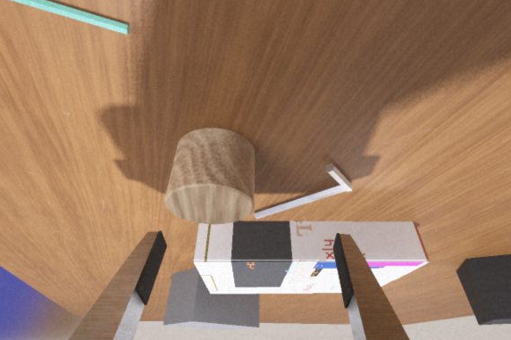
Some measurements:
Counting only the direction the gripper points, the block at column 506, row 289 is ahead of the jaw tips by 56 millimetres.
Checking the hex key at column 310, row 195 against the book at column 300, row 254, the one nearer my gripper is the hex key.
Between the block at column 208, row 306 and the cylinder at column 212, row 178, the closer to the fingers is the cylinder.
I need to move sideways to line up with point column 324, row 231, and the move is 54 millimetres right.
Projected onto the approach axis, the distance from the fingertips to point column 324, row 231 comes to 46 millimetres.
